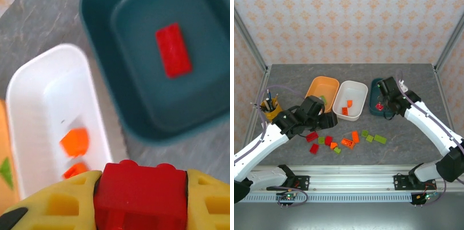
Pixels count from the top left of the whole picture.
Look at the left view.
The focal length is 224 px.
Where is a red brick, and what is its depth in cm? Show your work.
Pixel: (141, 183)
Opposite edges: (94, 199), (186, 199)
Apparent span = 186 - 94 = 92 px
Physical span ≈ 2.8 cm
Distance = focal length · physical span / apparent span = 224 · 2.8 / 92 = 6.8 cm
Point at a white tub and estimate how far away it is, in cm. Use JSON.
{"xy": [45, 95], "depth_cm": 39.1}
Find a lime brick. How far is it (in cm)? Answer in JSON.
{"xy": [6, 170], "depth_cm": 40.4}
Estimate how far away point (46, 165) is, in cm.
35.9
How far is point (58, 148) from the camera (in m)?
0.375
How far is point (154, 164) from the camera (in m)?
0.308
